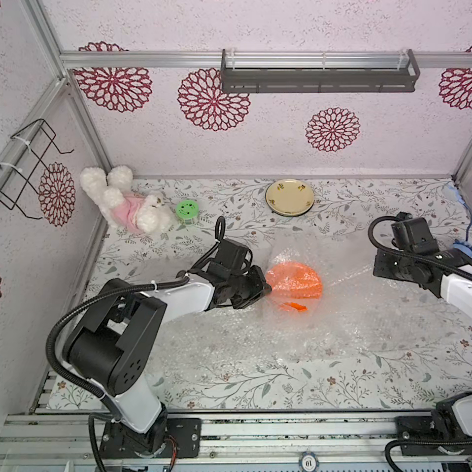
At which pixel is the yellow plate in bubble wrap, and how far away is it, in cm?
(289, 198), 116.0 cm
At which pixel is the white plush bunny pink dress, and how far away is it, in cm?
(140, 213), 100.3 cm
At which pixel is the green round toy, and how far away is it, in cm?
(185, 209), 109.2 cm
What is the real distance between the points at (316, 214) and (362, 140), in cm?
28.5
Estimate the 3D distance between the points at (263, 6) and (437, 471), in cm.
105.9
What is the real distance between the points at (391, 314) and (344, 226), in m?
0.295
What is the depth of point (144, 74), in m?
0.986
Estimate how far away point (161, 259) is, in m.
1.039
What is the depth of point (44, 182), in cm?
91.6
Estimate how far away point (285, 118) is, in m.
1.110
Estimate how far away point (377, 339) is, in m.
0.886
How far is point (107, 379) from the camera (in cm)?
45.8
